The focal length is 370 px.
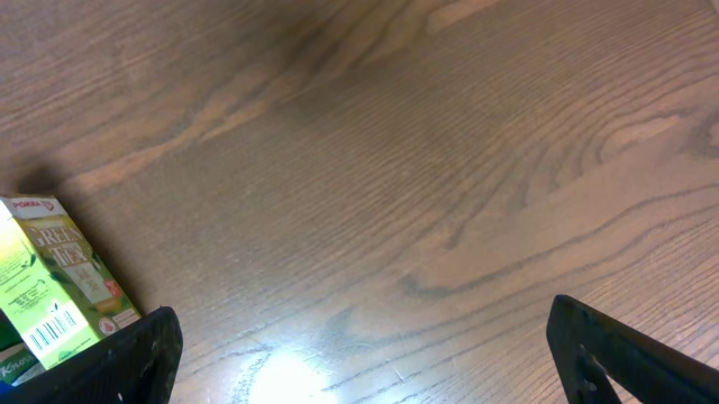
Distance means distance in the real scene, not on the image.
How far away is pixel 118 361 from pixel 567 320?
0.326ft

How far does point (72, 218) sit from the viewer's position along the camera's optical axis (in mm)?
290

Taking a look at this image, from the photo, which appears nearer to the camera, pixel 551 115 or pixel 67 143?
pixel 67 143

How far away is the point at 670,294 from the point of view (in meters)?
0.337

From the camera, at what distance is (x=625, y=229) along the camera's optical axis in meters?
0.336

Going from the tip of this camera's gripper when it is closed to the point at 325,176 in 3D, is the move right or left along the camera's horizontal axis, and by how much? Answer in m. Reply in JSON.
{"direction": "left", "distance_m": 0.026}

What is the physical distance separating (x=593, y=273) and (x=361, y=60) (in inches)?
11.25

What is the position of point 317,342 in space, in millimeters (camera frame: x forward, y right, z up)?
(303, -32, -119)

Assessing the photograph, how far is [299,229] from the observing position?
307 millimetres

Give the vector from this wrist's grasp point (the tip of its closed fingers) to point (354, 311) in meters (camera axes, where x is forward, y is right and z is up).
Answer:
(0.213, -0.001, -0.059)

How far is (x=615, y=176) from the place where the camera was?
338 mm

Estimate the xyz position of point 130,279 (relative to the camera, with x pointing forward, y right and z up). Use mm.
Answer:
(291, -181, -64)

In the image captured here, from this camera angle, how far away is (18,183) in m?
0.287

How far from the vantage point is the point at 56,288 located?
235 millimetres

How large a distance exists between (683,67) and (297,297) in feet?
1.398

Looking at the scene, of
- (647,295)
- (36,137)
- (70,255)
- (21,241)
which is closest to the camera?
(21,241)

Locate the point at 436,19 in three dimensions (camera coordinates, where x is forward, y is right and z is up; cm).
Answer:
(33.0, 7.3, 16.4)

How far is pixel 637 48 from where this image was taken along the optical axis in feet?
1.141

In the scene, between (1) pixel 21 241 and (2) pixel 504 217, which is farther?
(2) pixel 504 217

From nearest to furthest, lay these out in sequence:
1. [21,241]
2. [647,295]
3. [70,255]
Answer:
[21,241] → [70,255] → [647,295]

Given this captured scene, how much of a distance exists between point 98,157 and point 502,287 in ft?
1.177

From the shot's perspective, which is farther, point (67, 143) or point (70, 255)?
point (67, 143)

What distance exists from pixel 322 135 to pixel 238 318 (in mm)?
168

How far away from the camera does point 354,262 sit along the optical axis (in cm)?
31.0

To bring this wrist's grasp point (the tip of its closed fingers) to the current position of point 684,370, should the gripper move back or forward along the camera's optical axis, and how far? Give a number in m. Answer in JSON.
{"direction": "back", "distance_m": 0.036}

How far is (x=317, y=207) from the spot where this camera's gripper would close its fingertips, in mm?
219

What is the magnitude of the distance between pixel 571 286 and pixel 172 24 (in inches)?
16.48
